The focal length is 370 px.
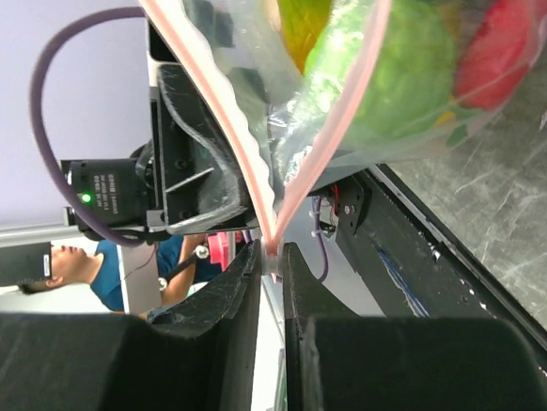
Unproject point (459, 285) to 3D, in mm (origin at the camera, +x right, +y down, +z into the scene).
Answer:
(151, 65, 295)

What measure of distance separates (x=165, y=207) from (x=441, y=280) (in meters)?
0.240

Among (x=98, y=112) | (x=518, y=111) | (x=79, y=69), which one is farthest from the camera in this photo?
(x=98, y=112)

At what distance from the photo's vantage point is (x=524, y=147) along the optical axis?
0.746 ft

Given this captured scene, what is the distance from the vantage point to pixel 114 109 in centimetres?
68.0

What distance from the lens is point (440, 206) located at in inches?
12.21

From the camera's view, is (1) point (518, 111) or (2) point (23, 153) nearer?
(1) point (518, 111)

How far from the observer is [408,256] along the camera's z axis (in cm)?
35.7

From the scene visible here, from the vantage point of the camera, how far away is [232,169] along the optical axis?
0.561ft

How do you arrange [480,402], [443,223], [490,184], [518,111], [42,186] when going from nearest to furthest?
1. [480,402]
2. [518,111]
3. [490,184]
4. [443,223]
5. [42,186]

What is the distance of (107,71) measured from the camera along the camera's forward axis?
2.079 ft

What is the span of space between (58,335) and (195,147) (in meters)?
0.193

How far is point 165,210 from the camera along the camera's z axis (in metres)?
0.211

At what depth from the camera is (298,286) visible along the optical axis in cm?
9.5

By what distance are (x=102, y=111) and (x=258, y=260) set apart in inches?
25.92

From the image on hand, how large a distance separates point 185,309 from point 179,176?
0.146m

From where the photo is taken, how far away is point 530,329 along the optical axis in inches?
9.34

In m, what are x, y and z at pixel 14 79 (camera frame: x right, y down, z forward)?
(-0.423, -0.206, 0.610)

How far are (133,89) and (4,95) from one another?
20.5 centimetres

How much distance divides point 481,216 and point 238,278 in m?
0.234

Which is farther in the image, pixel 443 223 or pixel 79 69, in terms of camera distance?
pixel 79 69

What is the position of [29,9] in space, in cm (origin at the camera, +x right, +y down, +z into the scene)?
(-36.5, -29.3, 55.7)

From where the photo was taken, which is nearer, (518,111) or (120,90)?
(518,111)
